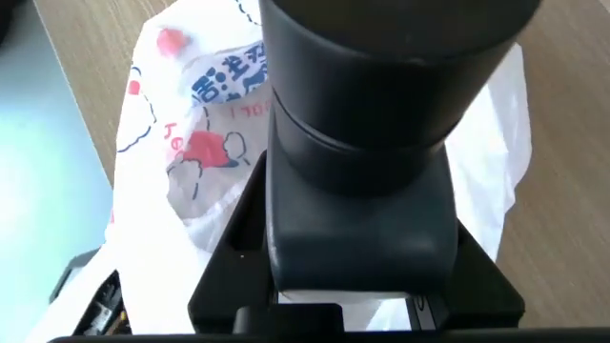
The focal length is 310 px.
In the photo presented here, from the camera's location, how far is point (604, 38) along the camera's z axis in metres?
0.27

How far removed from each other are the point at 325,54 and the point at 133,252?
0.671 feet

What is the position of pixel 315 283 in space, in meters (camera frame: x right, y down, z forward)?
(0.002, 0.025, 0.069)

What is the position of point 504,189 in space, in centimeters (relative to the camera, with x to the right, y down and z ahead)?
(10.0, 1.0, 15.4)

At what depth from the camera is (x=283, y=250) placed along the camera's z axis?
0.219 ft

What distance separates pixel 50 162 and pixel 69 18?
3.304 feet

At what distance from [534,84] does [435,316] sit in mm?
286

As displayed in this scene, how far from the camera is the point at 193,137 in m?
0.30

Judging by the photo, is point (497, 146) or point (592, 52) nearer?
point (497, 146)

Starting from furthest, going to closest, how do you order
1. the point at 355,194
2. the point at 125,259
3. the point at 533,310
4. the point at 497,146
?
the point at 533,310 > the point at 125,259 > the point at 497,146 > the point at 355,194

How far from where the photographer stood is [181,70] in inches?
9.90

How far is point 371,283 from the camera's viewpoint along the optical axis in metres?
0.07

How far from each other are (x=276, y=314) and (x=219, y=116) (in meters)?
0.26

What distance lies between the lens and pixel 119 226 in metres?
0.20

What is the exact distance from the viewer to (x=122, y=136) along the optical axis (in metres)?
0.21

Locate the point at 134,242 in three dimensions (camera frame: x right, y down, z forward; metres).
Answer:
(-0.110, 0.047, 0.197)

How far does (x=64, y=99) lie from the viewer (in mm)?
1117

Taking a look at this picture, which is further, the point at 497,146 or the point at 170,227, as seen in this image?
the point at 170,227

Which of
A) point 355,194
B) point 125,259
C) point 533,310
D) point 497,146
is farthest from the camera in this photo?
point 533,310

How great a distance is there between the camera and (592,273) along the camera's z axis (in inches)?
9.81

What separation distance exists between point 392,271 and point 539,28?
1.070 feet

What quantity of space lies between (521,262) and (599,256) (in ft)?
0.20

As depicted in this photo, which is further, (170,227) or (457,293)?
(170,227)
